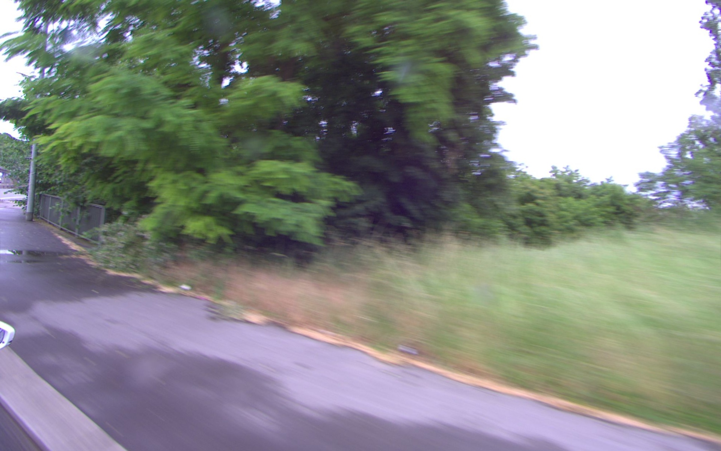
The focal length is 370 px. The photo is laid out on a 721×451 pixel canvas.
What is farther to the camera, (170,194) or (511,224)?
(511,224)

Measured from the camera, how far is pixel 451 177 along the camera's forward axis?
8932mm

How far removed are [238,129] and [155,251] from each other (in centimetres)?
278

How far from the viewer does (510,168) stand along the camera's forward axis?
27.4 feet

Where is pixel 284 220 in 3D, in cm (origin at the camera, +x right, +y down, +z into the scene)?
(-109, -21, 518)

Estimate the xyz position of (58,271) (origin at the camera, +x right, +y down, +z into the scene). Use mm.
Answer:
(-5347, 604, 6518)

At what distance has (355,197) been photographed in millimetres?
7329

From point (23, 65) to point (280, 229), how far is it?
13.8 ft

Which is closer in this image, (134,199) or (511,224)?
(134,199)

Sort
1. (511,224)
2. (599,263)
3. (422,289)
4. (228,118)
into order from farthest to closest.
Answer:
(511,224)
(599,263)
(228,118)
(422,289)

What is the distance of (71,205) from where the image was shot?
31.5 feet

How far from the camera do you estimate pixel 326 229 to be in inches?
300

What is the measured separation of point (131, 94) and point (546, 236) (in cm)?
1365

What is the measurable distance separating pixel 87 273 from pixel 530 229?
13.4 metres

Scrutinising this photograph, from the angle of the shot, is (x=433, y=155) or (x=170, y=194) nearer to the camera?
(x=170, y=194)

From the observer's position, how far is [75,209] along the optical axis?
10.4 meters

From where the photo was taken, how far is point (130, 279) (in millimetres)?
6322

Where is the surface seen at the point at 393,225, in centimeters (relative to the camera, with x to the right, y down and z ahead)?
(76, -23, 884)

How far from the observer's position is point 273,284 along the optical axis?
212 inches

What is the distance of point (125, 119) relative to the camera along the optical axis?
203 inches

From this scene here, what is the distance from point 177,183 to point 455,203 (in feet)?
19.4

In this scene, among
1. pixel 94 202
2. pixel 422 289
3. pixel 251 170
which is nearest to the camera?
pixel 422 289

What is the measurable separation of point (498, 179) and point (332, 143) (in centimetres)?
399
